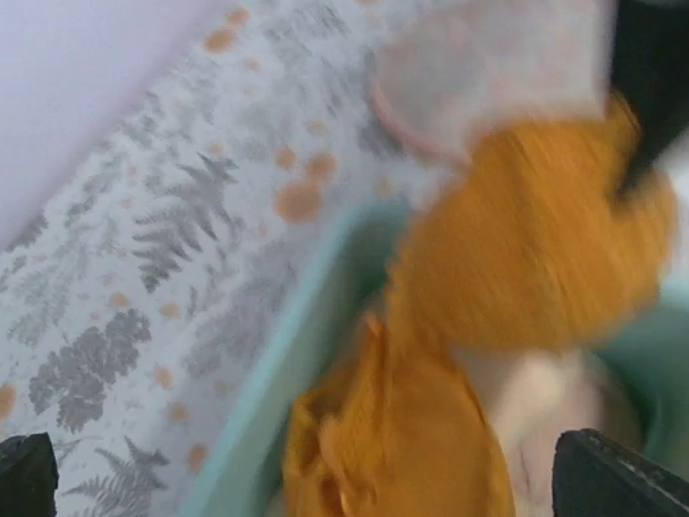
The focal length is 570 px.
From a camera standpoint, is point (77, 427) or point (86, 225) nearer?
point (77, 427)

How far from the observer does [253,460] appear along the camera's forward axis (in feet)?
1.018

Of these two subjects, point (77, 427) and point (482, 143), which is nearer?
point (482, 143)

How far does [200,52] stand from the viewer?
25.95 inches

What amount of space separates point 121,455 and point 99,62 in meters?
0.406

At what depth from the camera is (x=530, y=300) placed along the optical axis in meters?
0.217

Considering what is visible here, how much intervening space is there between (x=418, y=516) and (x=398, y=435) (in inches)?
1.49

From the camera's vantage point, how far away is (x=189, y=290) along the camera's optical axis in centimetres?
51.1

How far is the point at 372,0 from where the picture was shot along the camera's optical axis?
24.80 inches

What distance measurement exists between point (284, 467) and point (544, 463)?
13.7cm

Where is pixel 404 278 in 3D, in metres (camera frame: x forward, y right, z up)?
(0.255, 0.025, -0.009)

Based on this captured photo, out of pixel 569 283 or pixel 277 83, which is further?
pixel 277 83

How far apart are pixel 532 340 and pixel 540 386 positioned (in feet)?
0.232

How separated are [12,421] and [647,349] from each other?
500mm

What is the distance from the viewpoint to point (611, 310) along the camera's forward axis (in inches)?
8.95

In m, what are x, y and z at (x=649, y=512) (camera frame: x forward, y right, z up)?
(0.072, 0.037, -0.031)

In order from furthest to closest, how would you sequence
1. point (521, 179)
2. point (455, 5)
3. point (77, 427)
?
point (455, 5)
point (77, 427)
point (521, 179)

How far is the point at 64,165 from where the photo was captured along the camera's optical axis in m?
0.614

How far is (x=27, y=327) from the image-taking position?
1.747ft

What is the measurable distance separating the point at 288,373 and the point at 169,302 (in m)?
0.230

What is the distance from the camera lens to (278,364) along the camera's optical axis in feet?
0.999

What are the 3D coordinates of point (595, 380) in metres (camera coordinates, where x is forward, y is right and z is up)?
(0.334, 0.140, -0.068)

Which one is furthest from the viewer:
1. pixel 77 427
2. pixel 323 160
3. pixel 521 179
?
pixel 323 160
